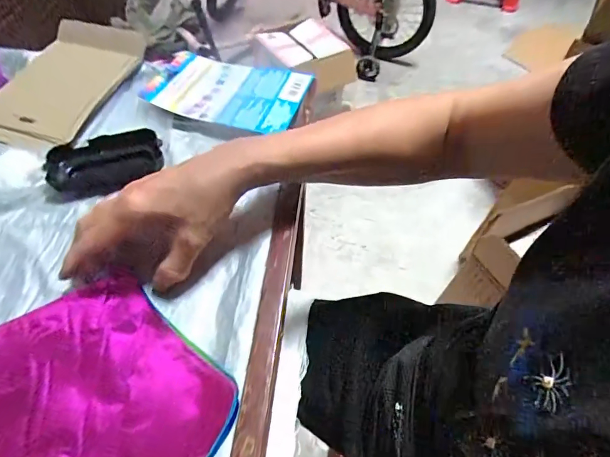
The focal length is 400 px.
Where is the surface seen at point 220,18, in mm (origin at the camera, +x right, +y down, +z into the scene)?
(-437, -1094, 2066)

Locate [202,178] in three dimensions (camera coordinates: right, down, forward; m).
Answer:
(-0.081, -0.040, 0.316)

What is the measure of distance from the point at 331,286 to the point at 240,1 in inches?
61.26

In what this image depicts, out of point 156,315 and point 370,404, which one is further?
point 370,404

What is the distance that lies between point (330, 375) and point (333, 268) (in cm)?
72.9

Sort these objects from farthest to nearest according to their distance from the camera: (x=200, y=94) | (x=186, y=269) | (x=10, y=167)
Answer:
(x=200, y=94)
(x=10, y=167)
(x=186, y=269)

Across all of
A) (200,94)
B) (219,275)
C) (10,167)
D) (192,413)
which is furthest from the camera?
(200,94)

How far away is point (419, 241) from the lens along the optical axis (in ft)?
3.954

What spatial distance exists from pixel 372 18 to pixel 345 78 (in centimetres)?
48.6

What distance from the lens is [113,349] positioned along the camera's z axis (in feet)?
1.059

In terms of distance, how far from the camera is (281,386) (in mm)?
485

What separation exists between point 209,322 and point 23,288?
0.167 metres

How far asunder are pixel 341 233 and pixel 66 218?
88.5 cm

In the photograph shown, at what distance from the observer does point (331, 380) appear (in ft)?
1.534

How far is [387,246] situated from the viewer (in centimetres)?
121.0

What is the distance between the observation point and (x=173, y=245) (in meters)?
0.315

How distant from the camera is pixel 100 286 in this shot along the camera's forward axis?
347mm

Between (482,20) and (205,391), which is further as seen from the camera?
(482,20)

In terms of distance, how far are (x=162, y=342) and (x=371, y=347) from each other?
0.818 ft

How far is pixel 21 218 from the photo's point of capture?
0.385m

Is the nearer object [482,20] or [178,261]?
[178,261]

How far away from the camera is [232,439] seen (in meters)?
0.273

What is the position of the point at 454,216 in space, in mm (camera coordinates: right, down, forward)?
(448, -35, 1187)
